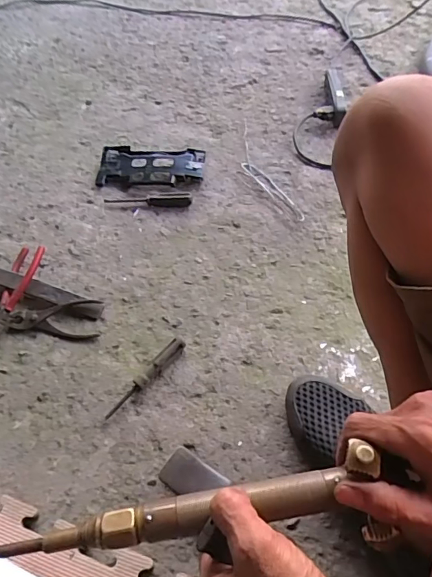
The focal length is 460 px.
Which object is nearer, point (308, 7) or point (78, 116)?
point (78, 116)

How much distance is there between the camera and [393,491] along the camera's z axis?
0.968 ft

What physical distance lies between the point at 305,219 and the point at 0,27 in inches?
41.88

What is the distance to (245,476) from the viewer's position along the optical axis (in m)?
0.584

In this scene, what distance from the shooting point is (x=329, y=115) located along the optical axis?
939 millimetres

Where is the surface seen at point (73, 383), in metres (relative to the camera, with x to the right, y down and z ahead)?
(-0.210, 0.139, 0.671)

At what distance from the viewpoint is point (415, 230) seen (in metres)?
0.348

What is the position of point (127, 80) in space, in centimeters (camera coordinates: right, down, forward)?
(-21.1, -49.6, 108.6)

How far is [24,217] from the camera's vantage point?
33.72 inches

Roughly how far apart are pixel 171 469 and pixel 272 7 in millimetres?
1214

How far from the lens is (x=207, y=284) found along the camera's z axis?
2.469 feet

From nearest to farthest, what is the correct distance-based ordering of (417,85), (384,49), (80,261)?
(417,85) < (80,261) < (384,49)

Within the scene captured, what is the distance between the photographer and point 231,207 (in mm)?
837

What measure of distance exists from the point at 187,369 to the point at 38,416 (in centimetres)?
22.1

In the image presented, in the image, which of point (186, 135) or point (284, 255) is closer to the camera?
point (284, 255)

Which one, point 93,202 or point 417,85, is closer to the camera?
point 417,85

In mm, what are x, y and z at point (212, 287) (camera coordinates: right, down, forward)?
(-5, -2, 748)

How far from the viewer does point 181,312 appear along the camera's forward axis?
725 millimetres

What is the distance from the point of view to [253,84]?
105.3 centimetres

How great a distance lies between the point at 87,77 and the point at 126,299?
2.152 feet

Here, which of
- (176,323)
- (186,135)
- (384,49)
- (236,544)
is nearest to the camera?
(236,544)

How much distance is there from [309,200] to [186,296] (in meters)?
0.300

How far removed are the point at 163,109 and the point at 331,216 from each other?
46.3 cm
